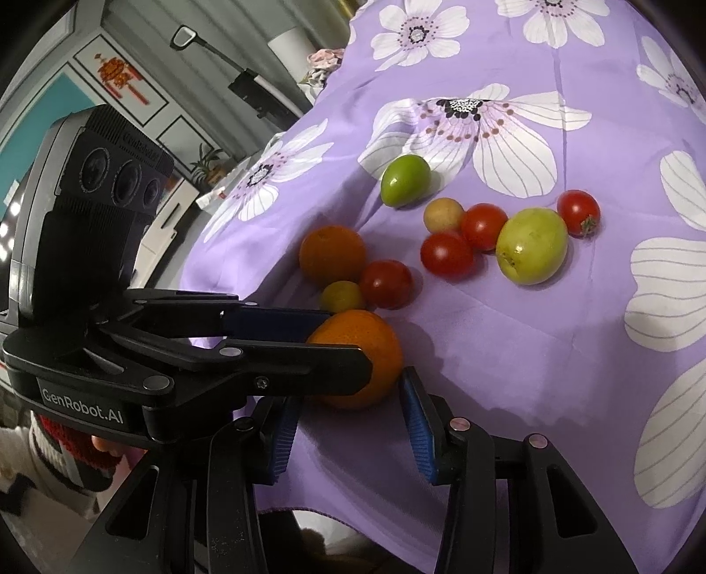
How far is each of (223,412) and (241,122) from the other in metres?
1.983

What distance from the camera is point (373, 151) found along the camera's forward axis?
0.630 ft

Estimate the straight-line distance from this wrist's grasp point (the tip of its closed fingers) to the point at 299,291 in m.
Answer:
0.080

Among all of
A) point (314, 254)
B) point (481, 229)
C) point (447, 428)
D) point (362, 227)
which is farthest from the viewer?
point (362, 227)

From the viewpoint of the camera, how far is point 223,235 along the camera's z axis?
29.1 centimetres

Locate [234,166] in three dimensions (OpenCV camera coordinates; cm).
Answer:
(-92.1, -107.4, 179.5)

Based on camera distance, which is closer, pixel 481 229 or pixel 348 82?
pixel 481 229

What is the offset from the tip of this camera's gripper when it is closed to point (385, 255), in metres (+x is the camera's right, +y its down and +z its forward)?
(0.019, -0.065, 0.033)

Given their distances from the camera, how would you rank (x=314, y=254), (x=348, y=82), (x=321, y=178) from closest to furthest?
(x=314, y=254), (x=321, y=178), (x=348, y=82)

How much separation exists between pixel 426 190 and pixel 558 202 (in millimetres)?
93

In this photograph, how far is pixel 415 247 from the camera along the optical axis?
6.09 inches

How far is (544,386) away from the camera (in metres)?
0.087

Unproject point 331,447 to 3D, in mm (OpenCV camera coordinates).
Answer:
(-10, 69, 119)

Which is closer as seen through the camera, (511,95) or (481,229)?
(481,229)

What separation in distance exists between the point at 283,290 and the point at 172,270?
5.412 ft

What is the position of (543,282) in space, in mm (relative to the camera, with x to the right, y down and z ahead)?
(93, -10, 109)

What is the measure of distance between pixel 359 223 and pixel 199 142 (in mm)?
2175

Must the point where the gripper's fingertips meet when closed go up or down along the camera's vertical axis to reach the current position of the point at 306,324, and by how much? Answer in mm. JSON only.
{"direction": "up", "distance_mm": 25}

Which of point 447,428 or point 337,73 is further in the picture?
point 337,73

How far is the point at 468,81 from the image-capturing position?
25.2 centimetres

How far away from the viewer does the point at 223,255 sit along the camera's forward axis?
259mm

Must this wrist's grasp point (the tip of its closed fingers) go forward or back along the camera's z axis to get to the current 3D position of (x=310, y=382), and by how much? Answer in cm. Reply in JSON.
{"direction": "back", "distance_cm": 4.7}

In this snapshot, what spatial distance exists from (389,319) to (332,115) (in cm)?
34.1

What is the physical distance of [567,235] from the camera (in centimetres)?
9.6

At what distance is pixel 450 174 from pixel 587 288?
12.8 cm

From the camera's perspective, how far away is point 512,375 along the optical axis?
0.317 ft

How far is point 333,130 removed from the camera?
303 mm
